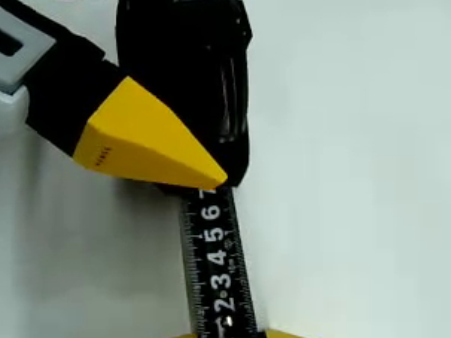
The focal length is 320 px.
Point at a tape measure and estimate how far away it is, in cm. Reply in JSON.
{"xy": [216, 273], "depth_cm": 11.6}
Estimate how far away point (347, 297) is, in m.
0.129
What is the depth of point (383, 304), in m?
0.127
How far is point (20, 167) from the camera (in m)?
0.162
